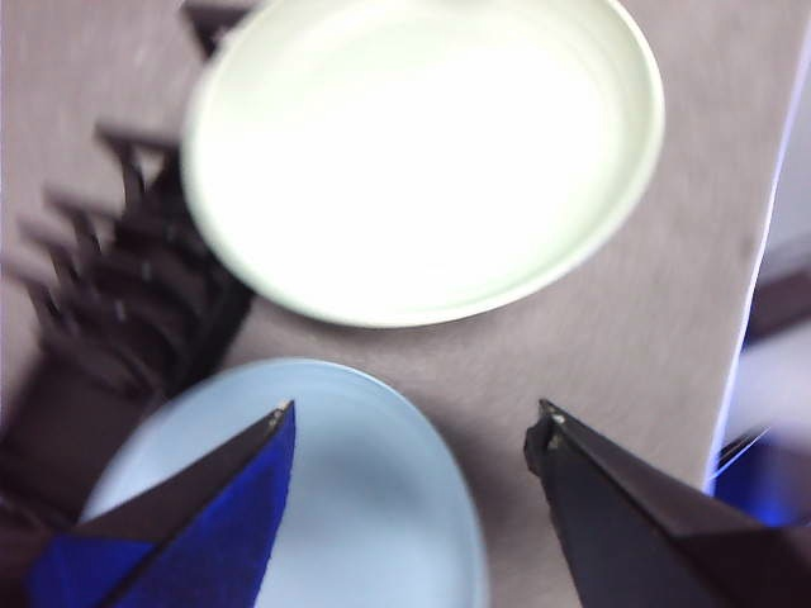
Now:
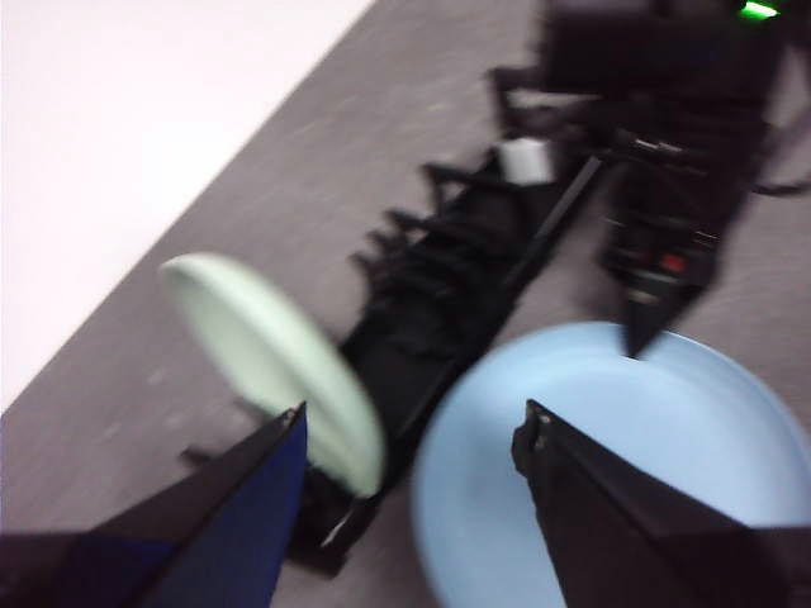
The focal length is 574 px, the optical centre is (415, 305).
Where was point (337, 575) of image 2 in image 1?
out of view
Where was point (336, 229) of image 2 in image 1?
[12, 232]
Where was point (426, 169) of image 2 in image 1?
[101, 139]
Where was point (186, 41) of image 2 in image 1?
out of view
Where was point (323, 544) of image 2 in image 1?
out of view
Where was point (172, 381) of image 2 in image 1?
out of view
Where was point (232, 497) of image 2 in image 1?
on the gripper
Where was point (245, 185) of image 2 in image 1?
out of view
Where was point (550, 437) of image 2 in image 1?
on the gripper
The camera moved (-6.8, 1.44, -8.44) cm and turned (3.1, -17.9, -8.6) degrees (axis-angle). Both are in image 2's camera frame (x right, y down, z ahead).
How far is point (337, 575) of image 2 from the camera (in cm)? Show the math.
Same point in image 1: out of view, so can't triangulate
Depth by eye ~ 40.8 cm
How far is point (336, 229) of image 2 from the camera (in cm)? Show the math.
Same point in image 1: (12, 232)
Lens distortion: small
With the camera's turn undone = (12, 232) rotated by (-3.1, 17.9, 8.6) degrees = (249, 233)
Shift in x = 249 - 336 = -87 px
Pixels from centre = 249 - 415 = -166 px
Depth = (focal length * move right - pixels from centre * move ahead) / shift = (574 * (-6.8) - (-166) * (-8.44)) / (-87) = (-3903.2 - 1401.04) / (-87) = -5304.24 / (-87) = 61.0 cm
